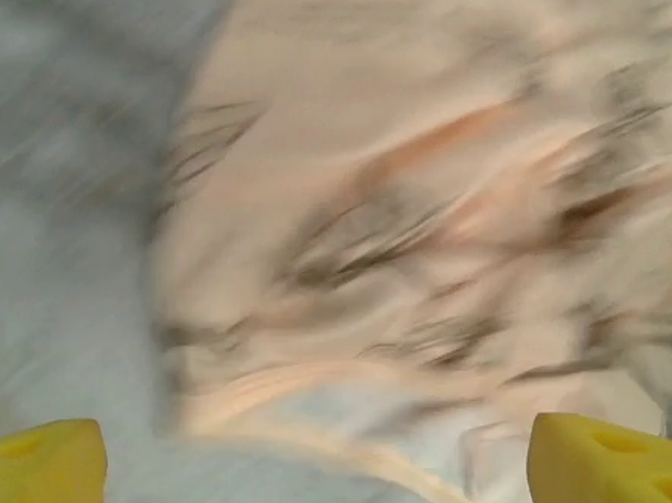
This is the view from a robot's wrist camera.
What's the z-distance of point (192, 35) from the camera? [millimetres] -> around 218mm
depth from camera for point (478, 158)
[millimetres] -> around 300mm
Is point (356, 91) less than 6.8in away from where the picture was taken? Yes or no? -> no
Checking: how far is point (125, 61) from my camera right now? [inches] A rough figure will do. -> around 8in
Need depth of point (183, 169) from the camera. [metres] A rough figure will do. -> around 0.21m
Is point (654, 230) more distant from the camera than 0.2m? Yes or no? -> yes
